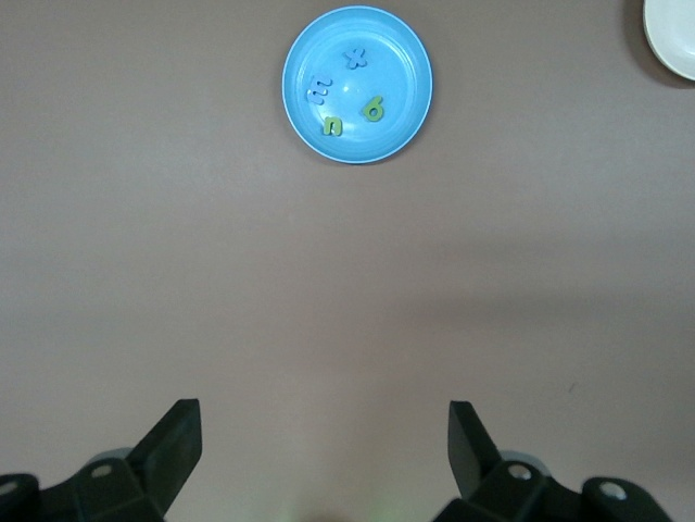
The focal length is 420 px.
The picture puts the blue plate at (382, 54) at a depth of 56.6 cm.
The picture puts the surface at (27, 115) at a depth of 59.7 cm.
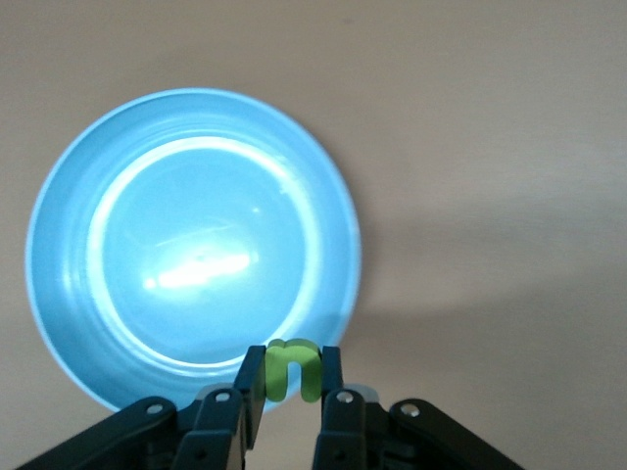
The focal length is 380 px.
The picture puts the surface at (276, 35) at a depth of 25.1 cm.
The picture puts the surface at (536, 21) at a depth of 24.1 cm.
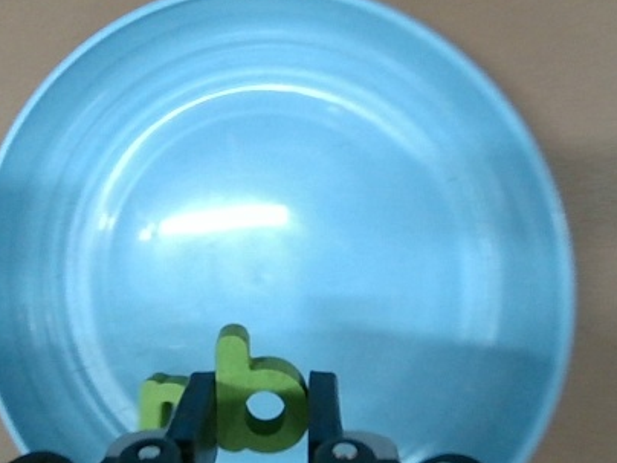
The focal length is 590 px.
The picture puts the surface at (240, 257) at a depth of 21.5 cm.
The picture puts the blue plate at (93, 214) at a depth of 21.9 cm.
